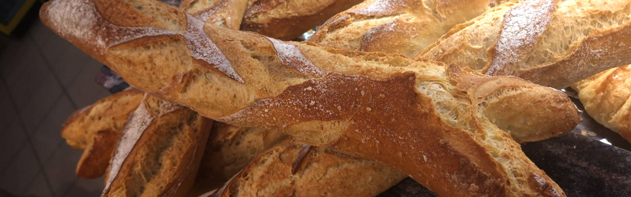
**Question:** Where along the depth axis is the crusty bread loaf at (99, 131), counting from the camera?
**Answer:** 16.7 inches

